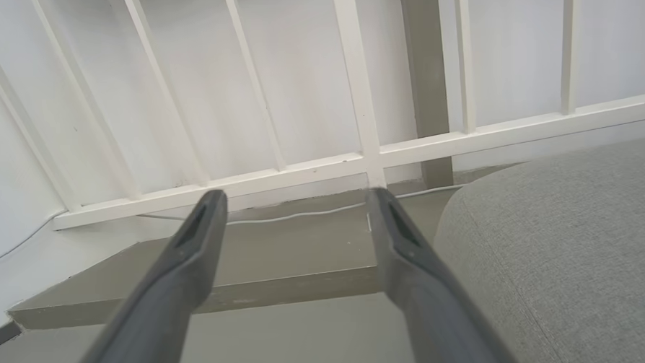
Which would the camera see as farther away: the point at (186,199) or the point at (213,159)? The point at (213,159)
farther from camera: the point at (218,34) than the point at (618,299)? Yes
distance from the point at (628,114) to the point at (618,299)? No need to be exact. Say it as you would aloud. Sixty-three centimetres
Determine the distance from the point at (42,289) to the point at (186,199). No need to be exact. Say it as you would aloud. Fifty-two centimetres
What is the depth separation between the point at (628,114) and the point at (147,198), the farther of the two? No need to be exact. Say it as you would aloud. Thirteen centimetres
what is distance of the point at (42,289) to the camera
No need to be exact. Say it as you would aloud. Ninety centimetres
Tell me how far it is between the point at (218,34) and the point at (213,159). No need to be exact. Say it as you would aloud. Thirty-seven centimetres
